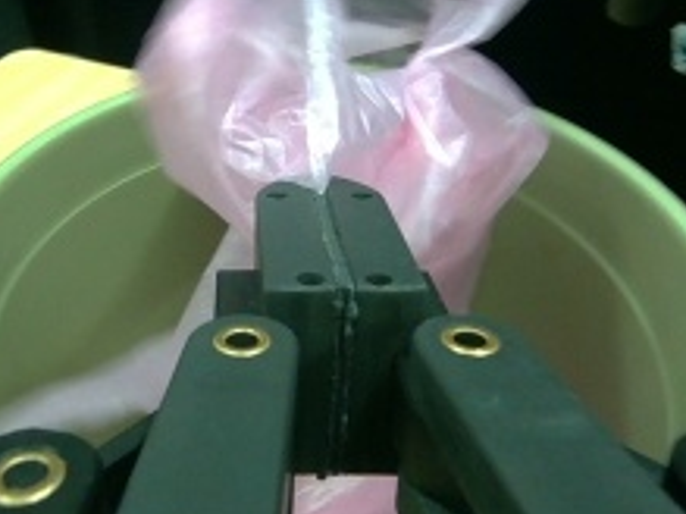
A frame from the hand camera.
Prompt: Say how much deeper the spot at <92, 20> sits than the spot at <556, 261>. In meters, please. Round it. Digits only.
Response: 1.16

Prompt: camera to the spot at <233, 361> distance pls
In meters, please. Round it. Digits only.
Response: 0.07

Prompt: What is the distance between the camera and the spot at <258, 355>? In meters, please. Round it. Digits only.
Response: 0.07

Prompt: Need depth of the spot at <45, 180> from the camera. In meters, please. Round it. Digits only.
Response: 0.22

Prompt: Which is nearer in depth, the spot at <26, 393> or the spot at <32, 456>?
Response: spot at <32, 456>

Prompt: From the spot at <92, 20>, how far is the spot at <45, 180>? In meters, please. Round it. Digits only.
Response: 1.37

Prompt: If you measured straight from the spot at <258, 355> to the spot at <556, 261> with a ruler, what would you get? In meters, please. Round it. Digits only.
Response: 0.20

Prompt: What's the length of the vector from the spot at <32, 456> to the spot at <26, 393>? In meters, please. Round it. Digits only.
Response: 0.17

